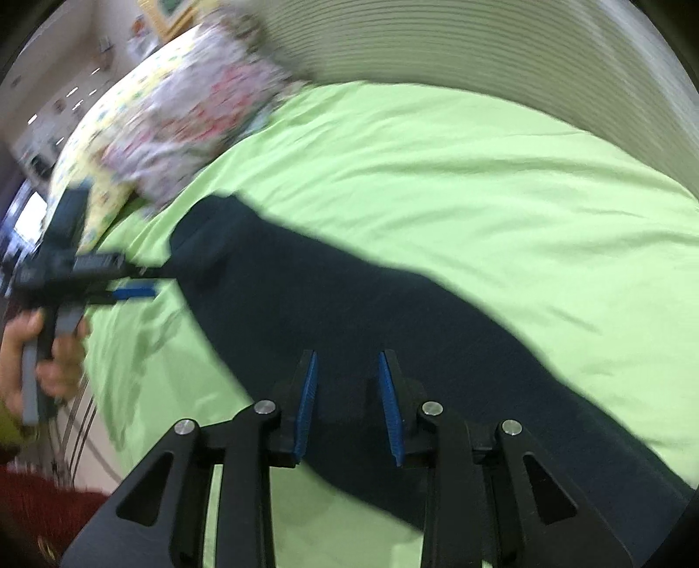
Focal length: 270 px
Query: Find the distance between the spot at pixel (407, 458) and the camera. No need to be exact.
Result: About 7 cm
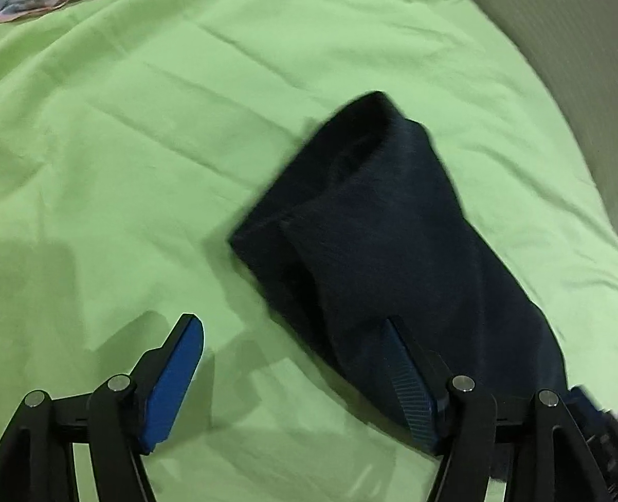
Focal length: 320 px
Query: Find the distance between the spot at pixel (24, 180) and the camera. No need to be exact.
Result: About 13 cm
